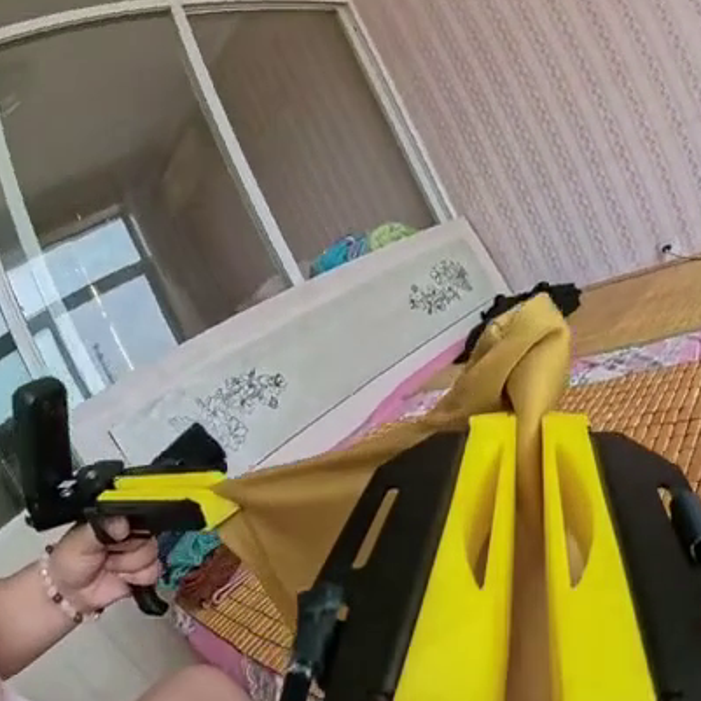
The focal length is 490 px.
[INFO] the point at (243, 450) distance from lens: 1.4 m.
[INFO] the point at (446, 270) distance from lens: 1.9 m.
[INFO] the point at (612, 107) distance from lens: 1.4 m.
[INFO] the point at (364, 313) distance from lens: 1.7 m.
